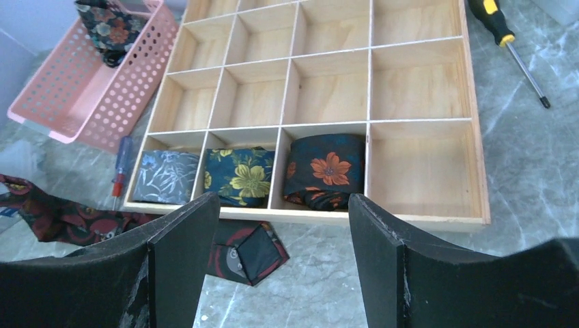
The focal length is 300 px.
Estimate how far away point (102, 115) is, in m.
0.470
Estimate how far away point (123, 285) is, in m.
0.068
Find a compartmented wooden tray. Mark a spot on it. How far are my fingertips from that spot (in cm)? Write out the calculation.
Where the fingertips would meet: at (283, 200), depth ≈ 14.9 cm
Compartmented wooden tray: at (290, 70), depth ≈ 41.2 cm
Forward = object depth - fingertip depth = 41.2 - 14.9 = 26.3 cm
Right of the fingertips ≈ 0.0 cm
Down from the fingertips ≈ -14.7 cm
Distance = √(forward² + right² + down²) = √(26.3² + 0.0² + (-14.7)²) = 30.1 cm
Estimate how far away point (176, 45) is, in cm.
50.6
